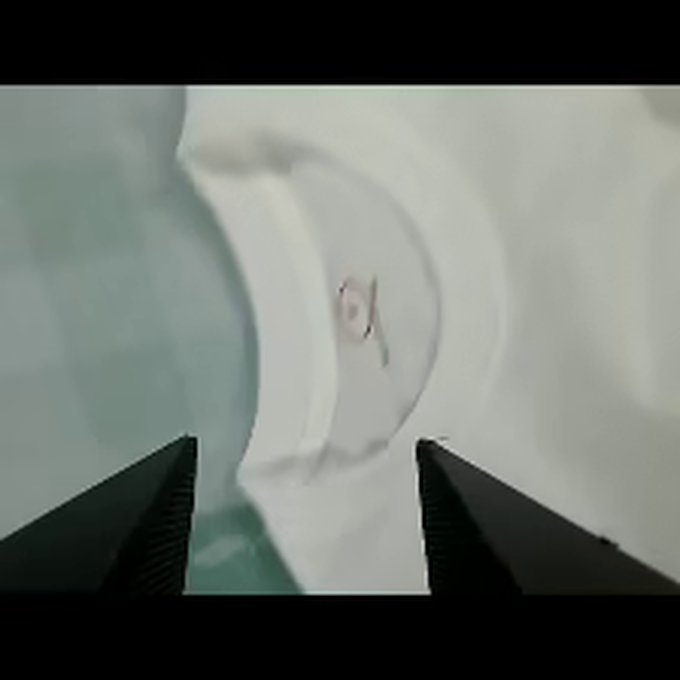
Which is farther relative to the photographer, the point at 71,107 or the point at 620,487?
the point at 620,487

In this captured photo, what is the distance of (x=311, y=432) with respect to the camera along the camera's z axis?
28.9cm

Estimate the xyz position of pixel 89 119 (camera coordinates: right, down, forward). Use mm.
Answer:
(-80, -82, 258)

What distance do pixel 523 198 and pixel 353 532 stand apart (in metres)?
0.152

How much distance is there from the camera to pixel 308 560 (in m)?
0.298

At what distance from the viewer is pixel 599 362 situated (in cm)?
30.8

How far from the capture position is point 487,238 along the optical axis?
0.952 ft

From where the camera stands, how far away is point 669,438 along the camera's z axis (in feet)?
1.051

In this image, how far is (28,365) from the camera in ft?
0.870

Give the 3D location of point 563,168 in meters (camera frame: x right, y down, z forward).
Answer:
(0.099, -0.073, 0.292)

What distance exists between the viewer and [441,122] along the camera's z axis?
0.918 ft

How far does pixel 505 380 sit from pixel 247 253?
4.66 inches

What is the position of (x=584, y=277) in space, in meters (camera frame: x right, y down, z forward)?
(0.110, -0.030, 0.300)

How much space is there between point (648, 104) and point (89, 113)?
21.7 centimetres

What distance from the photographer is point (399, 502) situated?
0.302m

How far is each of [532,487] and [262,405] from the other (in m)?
0.123

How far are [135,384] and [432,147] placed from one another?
0.145 meters

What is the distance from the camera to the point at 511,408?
0.998ft

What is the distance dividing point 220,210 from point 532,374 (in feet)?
0.472
